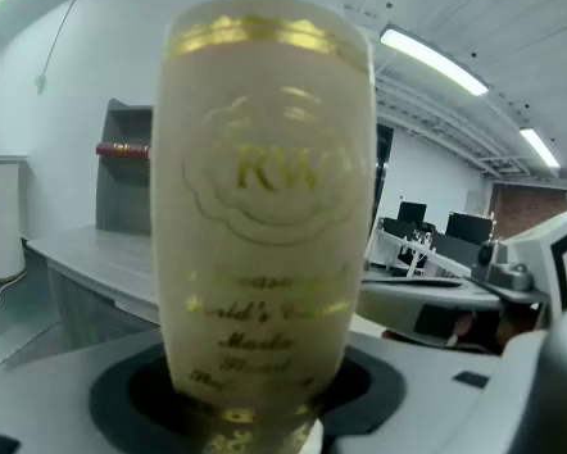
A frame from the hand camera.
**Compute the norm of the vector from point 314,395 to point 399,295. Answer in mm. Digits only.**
83

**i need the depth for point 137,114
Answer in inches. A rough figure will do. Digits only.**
24

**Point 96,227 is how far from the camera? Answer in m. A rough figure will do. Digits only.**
0.64

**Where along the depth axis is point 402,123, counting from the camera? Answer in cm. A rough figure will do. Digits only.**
313

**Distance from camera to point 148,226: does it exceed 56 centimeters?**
yes

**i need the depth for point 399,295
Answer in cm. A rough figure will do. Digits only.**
11

